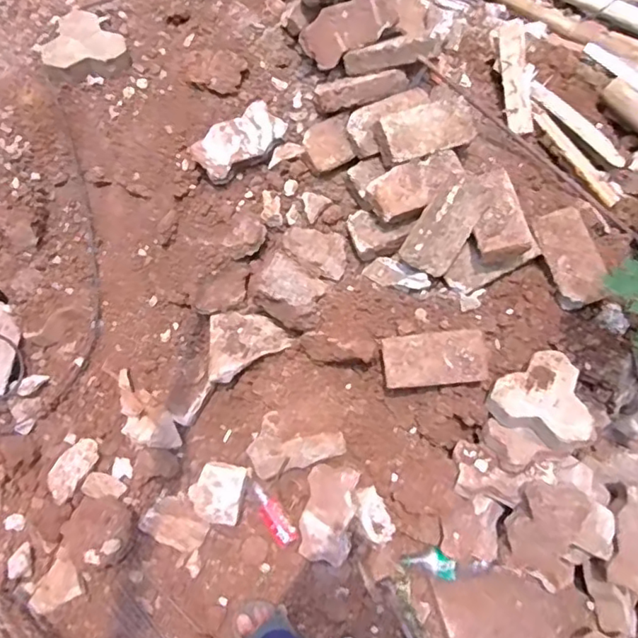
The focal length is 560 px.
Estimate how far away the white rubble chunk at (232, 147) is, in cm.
135.5
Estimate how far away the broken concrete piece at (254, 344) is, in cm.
139.4
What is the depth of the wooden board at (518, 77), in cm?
136.4
